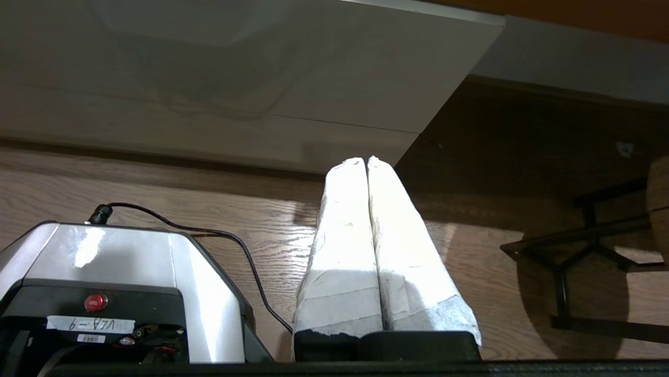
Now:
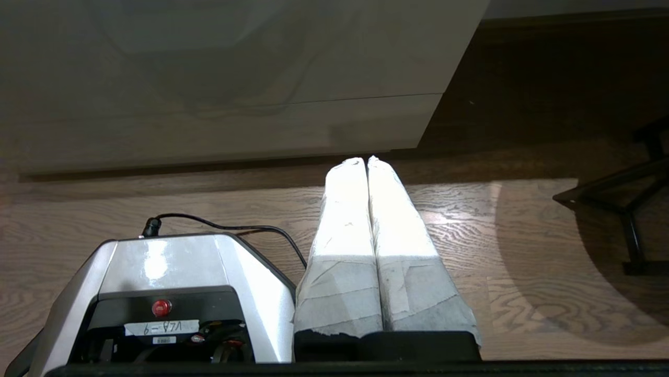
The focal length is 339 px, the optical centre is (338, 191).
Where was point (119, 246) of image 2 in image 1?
[60, 229]
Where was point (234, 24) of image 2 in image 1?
[234, 31]
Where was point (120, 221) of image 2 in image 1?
[64, 202]
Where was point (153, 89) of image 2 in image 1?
[134, 74]
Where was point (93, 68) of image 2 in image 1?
[73, 40]
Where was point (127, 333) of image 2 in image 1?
[49, 326]
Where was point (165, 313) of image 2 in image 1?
[98, 309]
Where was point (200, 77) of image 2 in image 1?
[186, 73]
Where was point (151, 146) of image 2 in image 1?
[116, 130]
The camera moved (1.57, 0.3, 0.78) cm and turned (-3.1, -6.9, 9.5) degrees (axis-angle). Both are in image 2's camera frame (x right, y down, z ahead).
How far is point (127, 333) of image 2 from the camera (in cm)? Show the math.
In image 1: (49, 326)
Lens distortion: small
With the camera's turn undone = (49, 326) rotated by (3.1, 6.9, -9.5) degrees = (139, 333)
Disparity in x = 139 − 127 = 12 px
Pixels from centre = 139 − 338 = -199 px
Depth = (focal length × move right − pixels from centre × move ahead) / disparity = (339 × 1.57 − (-199) × 0.78) / 12 = (532.23 − (-155.22)) / 12 = 687.45 / 12 = 57.3 cm
